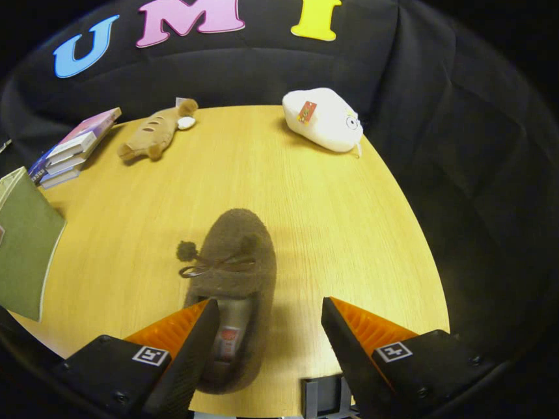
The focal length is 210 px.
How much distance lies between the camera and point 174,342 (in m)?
0.08

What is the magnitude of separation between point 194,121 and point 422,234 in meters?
0.59

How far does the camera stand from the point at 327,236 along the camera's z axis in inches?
11.15

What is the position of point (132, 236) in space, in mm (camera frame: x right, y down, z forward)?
(-223, 44, 267)

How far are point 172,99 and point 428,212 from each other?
1.01 m

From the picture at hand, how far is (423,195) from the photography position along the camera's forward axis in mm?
663

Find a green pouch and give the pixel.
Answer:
(15,244)

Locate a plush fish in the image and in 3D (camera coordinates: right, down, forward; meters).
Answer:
[159,132], at (-0.263, -0.200, 0.390)

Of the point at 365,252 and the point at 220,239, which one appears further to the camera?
the point at 365,252

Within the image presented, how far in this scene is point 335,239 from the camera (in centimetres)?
28.1

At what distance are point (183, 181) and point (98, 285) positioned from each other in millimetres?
250

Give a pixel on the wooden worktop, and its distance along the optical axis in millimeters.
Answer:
[357,237], 283 millimeters

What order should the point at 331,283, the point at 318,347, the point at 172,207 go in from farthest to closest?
the point at 172,207 → the point at 331,283 → the point at 318,347

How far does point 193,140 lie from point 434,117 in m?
0.76

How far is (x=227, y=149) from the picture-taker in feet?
1.39

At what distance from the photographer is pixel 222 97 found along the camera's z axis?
625mm

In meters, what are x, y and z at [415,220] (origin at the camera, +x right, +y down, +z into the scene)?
(0.229, 0.019, 0.307)

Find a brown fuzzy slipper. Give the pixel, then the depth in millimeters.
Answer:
(233,263), 198 millimeters

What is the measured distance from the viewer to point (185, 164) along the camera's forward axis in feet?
1.28

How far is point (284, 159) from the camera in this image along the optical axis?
40.3 centimetres

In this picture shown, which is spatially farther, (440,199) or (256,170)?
(440,199)

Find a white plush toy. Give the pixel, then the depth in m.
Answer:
(323, 119), 0.364 m
